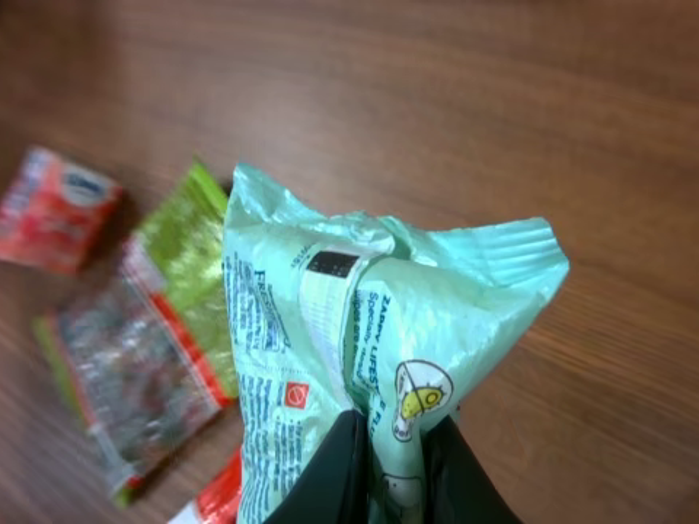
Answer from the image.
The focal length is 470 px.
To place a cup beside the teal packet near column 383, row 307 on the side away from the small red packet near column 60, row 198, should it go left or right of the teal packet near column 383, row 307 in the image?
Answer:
right
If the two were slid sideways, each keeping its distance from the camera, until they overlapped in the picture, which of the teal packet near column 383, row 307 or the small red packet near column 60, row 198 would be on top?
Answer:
the teal packet
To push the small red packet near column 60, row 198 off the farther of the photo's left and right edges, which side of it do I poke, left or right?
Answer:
left
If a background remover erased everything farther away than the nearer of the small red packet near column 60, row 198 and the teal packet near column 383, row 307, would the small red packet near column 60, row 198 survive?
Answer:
no
